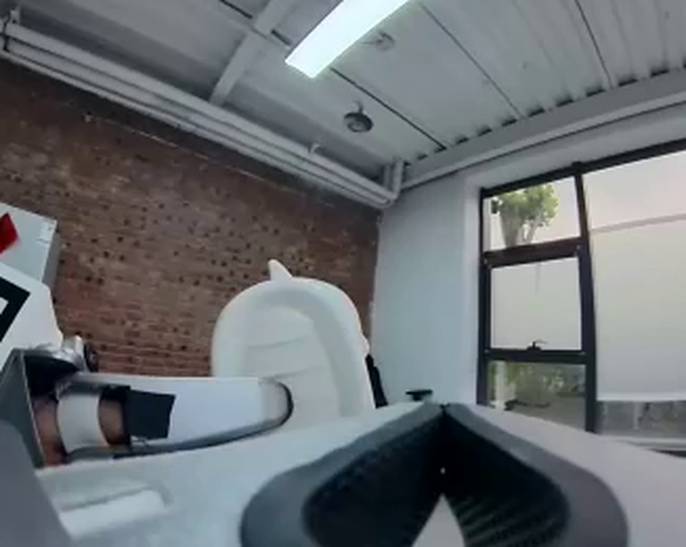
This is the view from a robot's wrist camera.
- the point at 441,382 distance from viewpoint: 2.34 meters
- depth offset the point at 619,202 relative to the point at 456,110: -0.47 meters
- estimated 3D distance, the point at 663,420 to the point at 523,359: 1.08 meters
